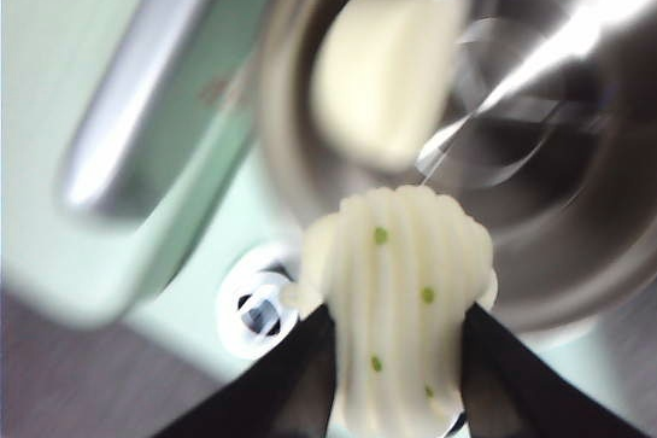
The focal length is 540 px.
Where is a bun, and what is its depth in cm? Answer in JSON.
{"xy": [397, 307], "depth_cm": 11.1}
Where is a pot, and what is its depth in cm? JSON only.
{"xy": [506, 115], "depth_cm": 22.3}
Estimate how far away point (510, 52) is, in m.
0.220
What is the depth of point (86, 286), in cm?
23.9
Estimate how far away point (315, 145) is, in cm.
19.7
